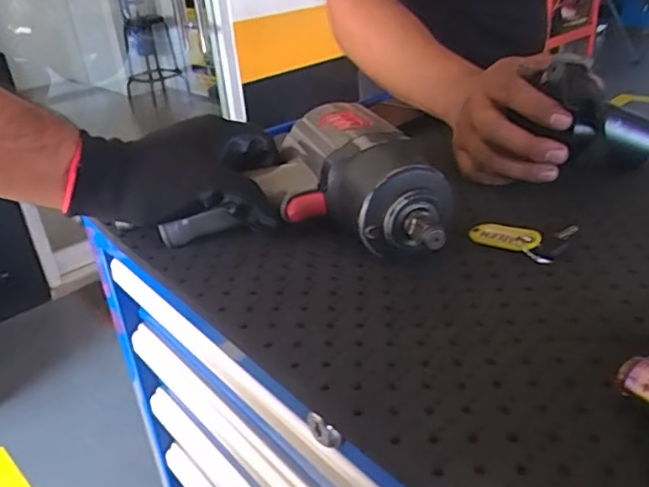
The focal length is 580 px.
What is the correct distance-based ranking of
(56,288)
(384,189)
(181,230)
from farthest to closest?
(56,288) → (181,230) → (384,189)

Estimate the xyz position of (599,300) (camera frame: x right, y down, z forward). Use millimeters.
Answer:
(153, 32, 323)

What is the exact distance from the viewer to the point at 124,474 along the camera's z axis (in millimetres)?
1447

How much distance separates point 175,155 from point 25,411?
1.562m

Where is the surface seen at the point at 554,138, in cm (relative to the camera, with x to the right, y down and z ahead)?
(16.8, -7.7, 42.5)

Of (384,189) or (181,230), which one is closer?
(384,189)

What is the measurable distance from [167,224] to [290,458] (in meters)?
0.175

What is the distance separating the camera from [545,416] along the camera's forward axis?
0.807ft

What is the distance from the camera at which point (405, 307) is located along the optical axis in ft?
1.064

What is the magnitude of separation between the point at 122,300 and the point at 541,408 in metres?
0.402

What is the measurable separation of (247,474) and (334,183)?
0.239 m

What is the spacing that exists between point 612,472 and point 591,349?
0.251 feet

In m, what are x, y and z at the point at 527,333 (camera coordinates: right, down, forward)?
(0.104, 0.046, 0.298)

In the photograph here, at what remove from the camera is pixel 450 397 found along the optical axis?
0.259 m

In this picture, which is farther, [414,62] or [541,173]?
[414,62]

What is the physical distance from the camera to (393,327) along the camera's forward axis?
0.310m

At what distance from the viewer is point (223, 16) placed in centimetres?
232.5

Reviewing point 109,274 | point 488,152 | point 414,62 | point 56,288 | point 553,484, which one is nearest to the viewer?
point 553,484

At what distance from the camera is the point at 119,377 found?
172.8cm

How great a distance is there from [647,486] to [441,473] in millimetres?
74

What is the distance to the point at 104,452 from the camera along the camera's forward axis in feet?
4.967

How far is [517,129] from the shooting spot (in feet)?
1.398

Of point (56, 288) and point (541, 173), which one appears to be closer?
point (541, 173)
